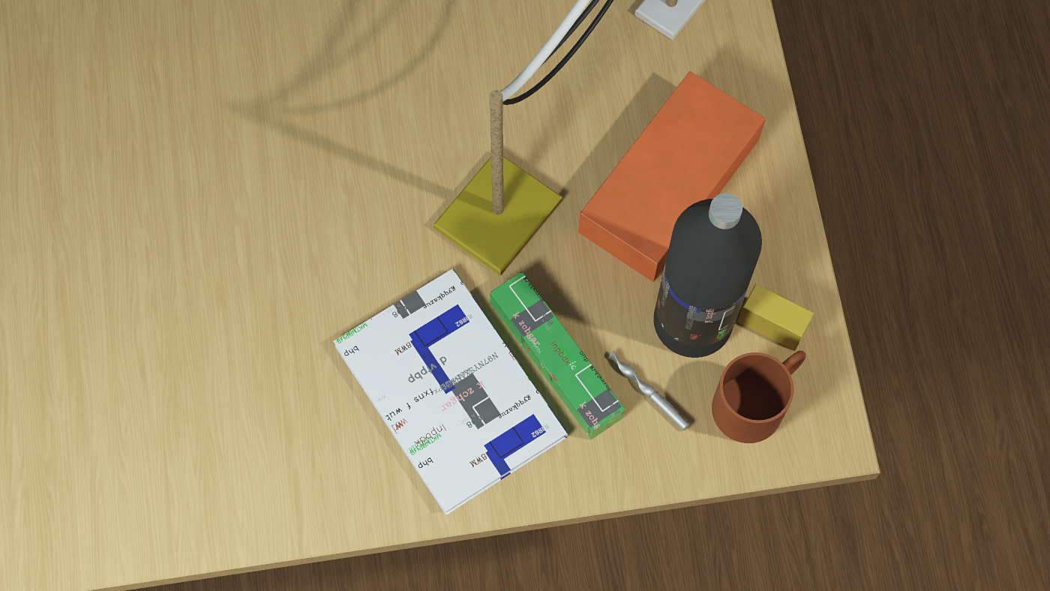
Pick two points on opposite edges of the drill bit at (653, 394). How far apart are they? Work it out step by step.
Actual size ≈ 11.5 cm
Opposite edges: (610, 353), (687, 427)
Size in the image = √((687 − 610)² + (427 − 353)²) = 107 px
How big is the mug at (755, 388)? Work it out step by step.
Actual size ≈ 9.7 cm
Opposite edges: (738, 441), (767, 355)
Size in the image = √((767 − 738)² + (441 − 355)²) = 91 px
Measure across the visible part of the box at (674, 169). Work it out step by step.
Actual size ≈ 22.4 cm
Opposite edges: (611, 254), (729, 96)
Size in the image = √((729 − 611)² + (254 − 96)²) = 197 px
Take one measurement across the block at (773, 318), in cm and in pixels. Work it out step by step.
Actual size ≈ 4.9 cm
Opposite edges: (765, 336), (784, 297)
Size in the image = √((784 − 765)² + (336 − 297)²) = 43 px
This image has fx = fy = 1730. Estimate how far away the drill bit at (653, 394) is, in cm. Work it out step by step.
Distance from the camera = focal length × actual size / size in the image = 1730 × 11.5 / 107 = 185.9 cm
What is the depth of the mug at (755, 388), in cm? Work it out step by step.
Distance from the camera = focal length × actual size / size in the image = 1730 × 9.7 / 91 = 184.4 cm
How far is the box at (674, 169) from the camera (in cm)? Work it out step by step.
Distance from the camera = focal length × actual size / size in the image = 1730 × 22.4 / 197 = 196.7 cm
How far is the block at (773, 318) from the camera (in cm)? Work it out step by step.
Distance from the camera = focal length × actual size / size in the image = 1730 × 4.9 / 43 = 197.1 cm
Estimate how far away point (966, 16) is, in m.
2.905
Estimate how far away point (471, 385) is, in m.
1.856
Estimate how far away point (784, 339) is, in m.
1.875
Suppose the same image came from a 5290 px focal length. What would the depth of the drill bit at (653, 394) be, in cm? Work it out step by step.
Distance from the camera = focal length × actual size / size in the image = 5290 × 11.5 / 107 = 568.6 cm
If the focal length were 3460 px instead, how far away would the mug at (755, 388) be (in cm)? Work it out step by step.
Distance from the camera = focal length × actual size / size in the image = 3460 × 9.7 / 91 = 368.8 cm
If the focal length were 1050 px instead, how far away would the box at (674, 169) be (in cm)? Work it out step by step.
Distance from the camera = focal length × actual size / size in the image = 1050 × 22.4 / 197 = 119.4 cm
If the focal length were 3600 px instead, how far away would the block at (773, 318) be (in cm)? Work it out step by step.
Distance from the camera = focal length × actual size / size in the image = 3600 × 4.9 / 43 = 410.2 cm
